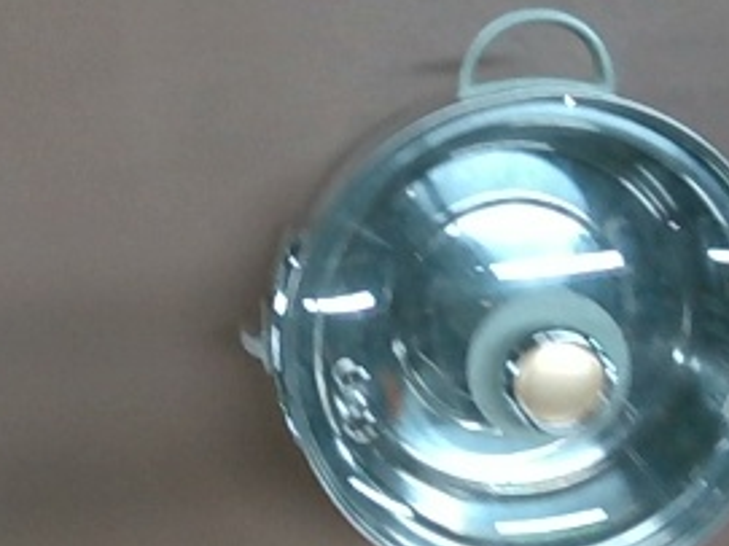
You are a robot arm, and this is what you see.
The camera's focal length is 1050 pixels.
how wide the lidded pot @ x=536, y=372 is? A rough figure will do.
About 24 centimetres across.
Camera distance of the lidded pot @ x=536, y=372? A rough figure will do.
The camera is 43 centimetres from the lidded pot @ x=536, y=372.
